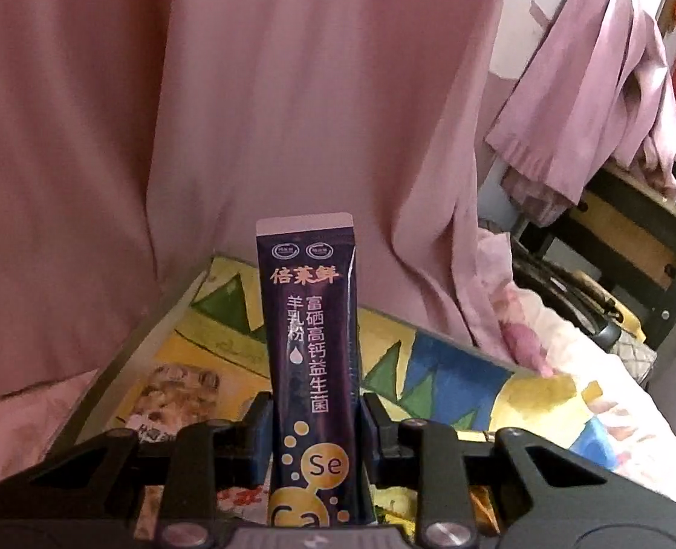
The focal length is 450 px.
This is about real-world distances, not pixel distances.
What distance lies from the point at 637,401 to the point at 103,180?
517 millimetres

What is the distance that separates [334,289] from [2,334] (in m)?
0.191

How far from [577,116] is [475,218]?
0.343 m

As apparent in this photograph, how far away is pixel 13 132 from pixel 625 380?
22.25 inches

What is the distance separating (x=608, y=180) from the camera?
0.723m

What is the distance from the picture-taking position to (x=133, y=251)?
1.036 feet

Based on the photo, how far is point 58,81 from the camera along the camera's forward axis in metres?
0.217

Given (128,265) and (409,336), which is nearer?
(128,265)

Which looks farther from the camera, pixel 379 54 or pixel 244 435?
pixel 379 54

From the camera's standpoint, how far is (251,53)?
29.3 cm

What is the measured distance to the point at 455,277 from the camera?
1.444 ft

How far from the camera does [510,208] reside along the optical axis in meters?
0.788

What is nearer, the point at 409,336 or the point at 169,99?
the point at 169,99

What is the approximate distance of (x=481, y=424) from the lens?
33.6cm

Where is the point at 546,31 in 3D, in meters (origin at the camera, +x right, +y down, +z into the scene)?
(0.331, -0.383, 0.575)

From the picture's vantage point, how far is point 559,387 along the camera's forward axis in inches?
14.47

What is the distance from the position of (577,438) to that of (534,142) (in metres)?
0.469

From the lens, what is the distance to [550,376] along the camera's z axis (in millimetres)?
372

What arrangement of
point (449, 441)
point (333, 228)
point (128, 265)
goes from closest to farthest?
point (449, 441) → point (333, 228) → point (128, 265)

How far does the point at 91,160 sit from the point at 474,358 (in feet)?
1.109

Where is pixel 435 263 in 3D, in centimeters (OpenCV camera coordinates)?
(9.6, -1.1, 43.9)

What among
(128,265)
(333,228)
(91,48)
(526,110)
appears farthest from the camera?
(526,110)

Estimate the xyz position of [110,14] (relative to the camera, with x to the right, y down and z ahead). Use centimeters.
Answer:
(-14.0, -16.6, 22.1)
